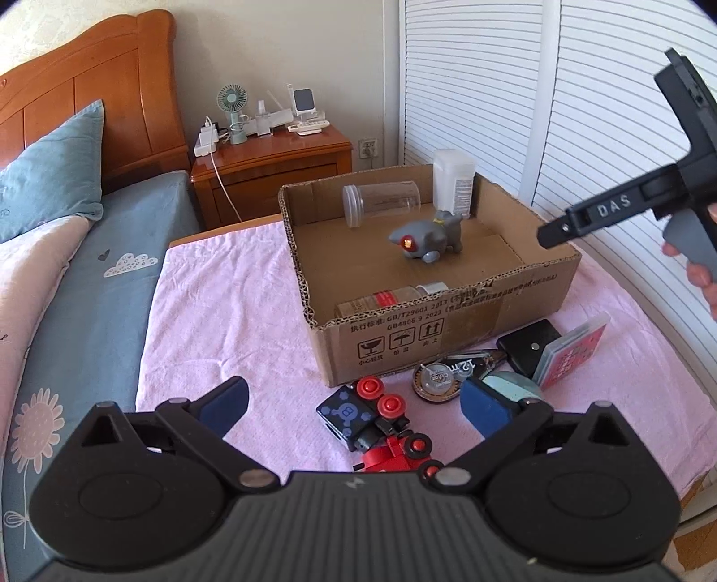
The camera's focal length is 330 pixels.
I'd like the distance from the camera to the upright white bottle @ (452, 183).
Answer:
38.2 centimetres
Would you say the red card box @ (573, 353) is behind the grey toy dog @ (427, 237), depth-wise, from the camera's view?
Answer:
no
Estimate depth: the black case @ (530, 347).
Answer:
27.4 centimetres
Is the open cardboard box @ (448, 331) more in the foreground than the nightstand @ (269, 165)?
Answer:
yes
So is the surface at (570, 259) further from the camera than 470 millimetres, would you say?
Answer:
no
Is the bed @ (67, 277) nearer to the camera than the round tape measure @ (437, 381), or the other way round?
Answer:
the round tape measure
